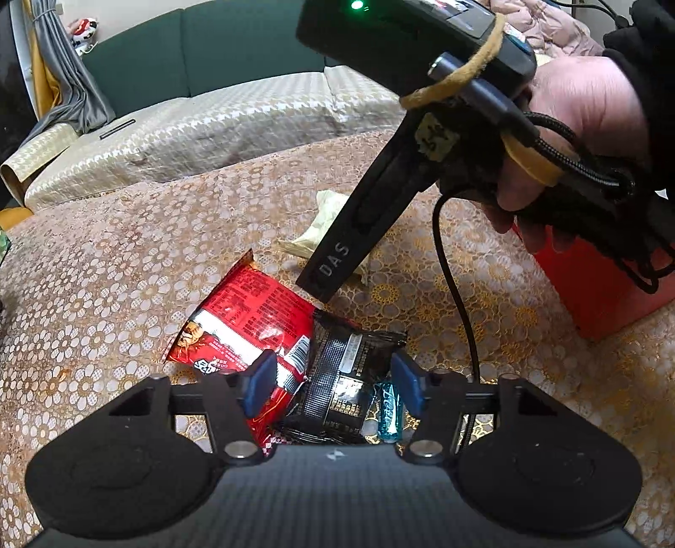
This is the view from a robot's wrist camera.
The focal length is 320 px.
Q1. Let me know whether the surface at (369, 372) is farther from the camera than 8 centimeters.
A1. Yes.

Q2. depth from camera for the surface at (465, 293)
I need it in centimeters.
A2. 21.5

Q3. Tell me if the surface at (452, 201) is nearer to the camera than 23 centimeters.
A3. No.

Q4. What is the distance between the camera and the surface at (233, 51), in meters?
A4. 1.053

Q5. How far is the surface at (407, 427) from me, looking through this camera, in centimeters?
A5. 15.5

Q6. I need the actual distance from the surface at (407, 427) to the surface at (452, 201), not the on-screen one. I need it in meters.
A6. 0.222

